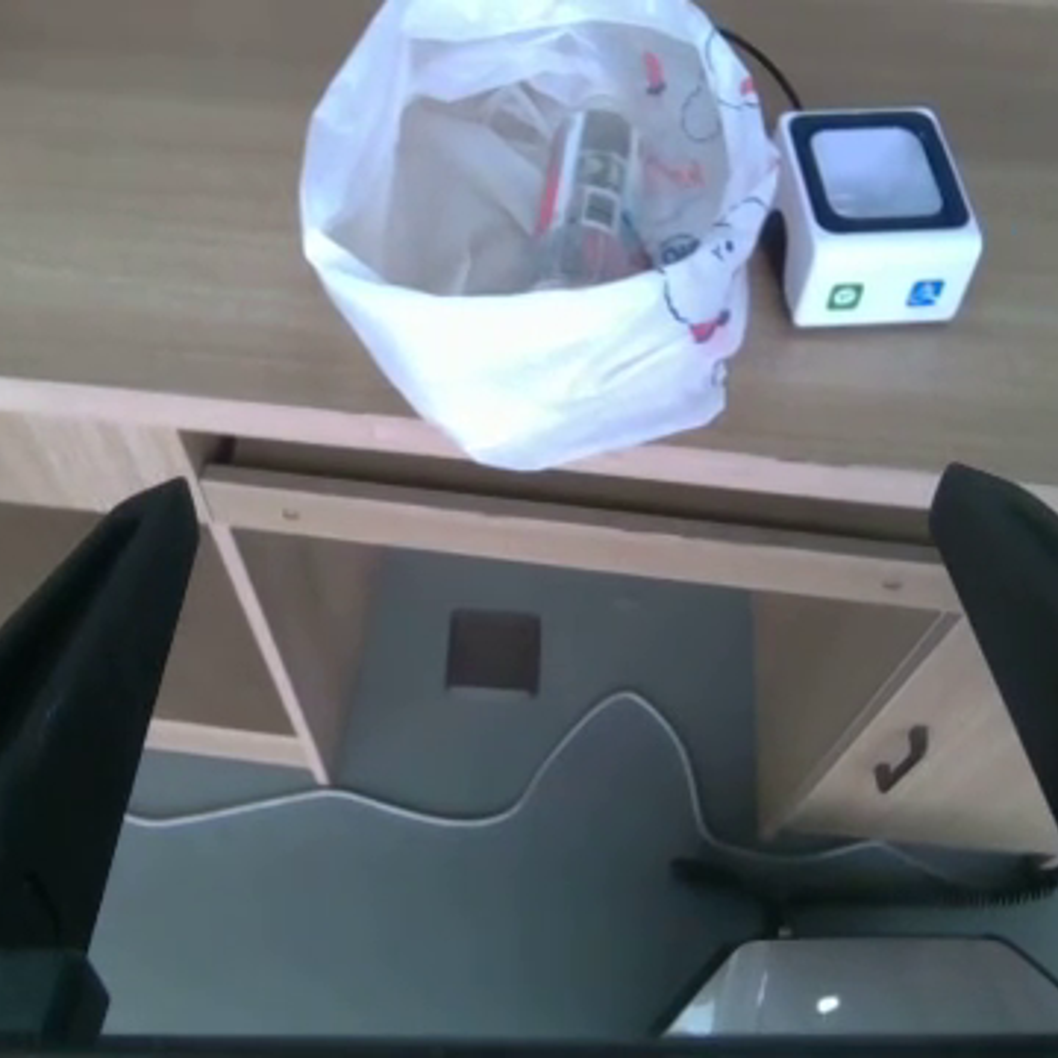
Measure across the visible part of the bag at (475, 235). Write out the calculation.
Physical size ≈ 20.6 cm
Endpoints: (301, 235), (756, 235)
Size in the image = 756 - 301 = 455 px
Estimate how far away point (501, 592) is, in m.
1.185
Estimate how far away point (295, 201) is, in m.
0.569
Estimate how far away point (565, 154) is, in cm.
52.1
